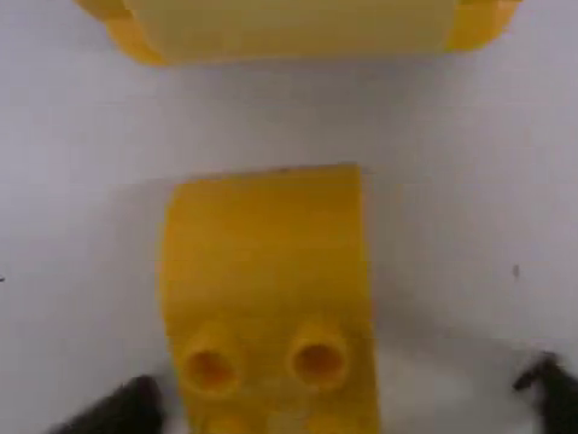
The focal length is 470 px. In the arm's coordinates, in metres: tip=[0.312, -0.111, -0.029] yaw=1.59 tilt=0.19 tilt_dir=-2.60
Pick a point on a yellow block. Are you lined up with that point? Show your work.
Yellow block: pixel (272, 324)
Going straight down, the gripper lands at: (350, 398)
Error right in the image ~ -0.009 m
Error up in the image ~ 0.027 m
Image right, in the arm's axes = (cos(yaw), sin(yaw)) = (cos(1.59), sin(1.59)) = (-0.019, 1.000)
Image up, in the arm's axes = (-sin(yaw), cos(yaw)) = (-1.000, -0.019)
Move = error right * image right + error up * image up = -0.009 * (-0.019, 1.000) + 0.027 * (-1.000, -0.019) = (-0.027, -0.010) m
Target = tip + move = (0.312, -0.111) + (-0.027, -0.010) = (0.285, -0.121) m
Distance to move = sqrt((-0.027)**2 + (-0.010)**2) = 0.029 m
Lined up (within 0.02 m)? 0.029 >= 0.02, so no
